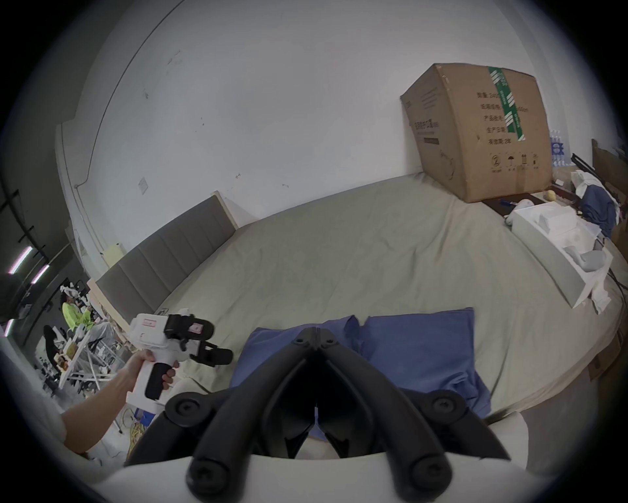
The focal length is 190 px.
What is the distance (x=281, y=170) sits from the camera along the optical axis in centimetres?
122.0

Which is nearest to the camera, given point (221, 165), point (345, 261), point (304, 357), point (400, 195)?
point (304, 357)

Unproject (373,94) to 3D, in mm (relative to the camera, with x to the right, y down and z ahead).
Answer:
(352, -933, 813)

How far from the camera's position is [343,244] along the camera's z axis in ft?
1.943

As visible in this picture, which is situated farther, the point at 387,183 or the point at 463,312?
the point at 387,183

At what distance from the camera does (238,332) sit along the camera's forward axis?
419mm

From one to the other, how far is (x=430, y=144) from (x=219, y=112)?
1.418m

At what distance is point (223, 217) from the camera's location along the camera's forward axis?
1.422 m

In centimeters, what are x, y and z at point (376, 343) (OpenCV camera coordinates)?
(9.8, 14.3, 25.8)

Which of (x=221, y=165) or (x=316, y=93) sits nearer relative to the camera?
(x=316, y=93)

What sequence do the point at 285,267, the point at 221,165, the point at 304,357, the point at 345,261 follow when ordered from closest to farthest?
the point at 304,357, the point at 345,261, the point at 285,267, the point at 221,165

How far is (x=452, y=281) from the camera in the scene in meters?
0.304

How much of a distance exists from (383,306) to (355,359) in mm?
292

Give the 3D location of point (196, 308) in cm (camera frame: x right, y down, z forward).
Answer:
(-45.4, 21.8, 60.7)

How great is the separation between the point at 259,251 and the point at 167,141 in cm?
159.9

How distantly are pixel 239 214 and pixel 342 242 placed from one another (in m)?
1.192

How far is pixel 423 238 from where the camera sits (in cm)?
45.2

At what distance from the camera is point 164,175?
1.423 metres

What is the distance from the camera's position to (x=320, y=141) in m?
1.058

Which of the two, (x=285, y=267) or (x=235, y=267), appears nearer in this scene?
(x=285, y=267)

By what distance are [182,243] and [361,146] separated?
1.302 meters

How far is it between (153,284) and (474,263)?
1.350 m

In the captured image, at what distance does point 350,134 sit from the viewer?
0.990 m
